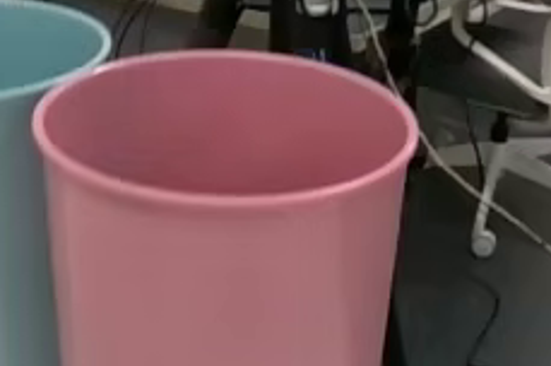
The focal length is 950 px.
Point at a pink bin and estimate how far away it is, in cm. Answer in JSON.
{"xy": [222, 275], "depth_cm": 35.3}
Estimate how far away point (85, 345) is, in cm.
39.5
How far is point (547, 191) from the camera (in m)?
2.769
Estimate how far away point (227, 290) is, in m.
0.356
